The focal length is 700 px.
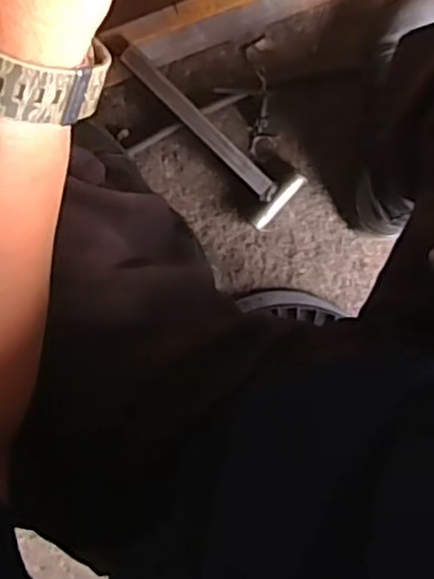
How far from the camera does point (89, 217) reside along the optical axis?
424 mm

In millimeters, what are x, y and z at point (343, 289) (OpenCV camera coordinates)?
(160, 0, 877)

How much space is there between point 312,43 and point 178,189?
236 mm

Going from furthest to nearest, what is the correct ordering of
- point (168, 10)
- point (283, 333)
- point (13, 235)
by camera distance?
1. point (168, 10)
2. point (283, 333)
3. point (13, 235)

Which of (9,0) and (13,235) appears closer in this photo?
(9,0)

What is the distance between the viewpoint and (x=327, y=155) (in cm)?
84.0

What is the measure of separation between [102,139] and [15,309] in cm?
49.3

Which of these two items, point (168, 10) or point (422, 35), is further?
point (168, 10)

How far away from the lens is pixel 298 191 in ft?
2.780

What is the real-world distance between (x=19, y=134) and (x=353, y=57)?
614mm

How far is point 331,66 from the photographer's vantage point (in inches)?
31.83

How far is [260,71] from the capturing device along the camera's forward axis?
81.8 cm

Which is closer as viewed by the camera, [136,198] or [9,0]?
[9,0]

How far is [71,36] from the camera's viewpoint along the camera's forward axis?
0.813ft

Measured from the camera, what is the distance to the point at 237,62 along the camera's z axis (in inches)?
32.38

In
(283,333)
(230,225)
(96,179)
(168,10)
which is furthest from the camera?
(230,225)

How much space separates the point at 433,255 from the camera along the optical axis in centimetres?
46.5

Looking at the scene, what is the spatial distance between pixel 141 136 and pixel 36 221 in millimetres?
554

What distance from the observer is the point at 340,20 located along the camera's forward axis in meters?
0.808

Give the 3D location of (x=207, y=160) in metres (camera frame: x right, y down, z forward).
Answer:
(-0.011, -0.156, 0.840)

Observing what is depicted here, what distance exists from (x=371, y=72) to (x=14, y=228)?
59.6 centimetres

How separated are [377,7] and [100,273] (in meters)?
0.542

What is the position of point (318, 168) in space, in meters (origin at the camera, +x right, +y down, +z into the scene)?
(0.125, -0.149, 0.848)
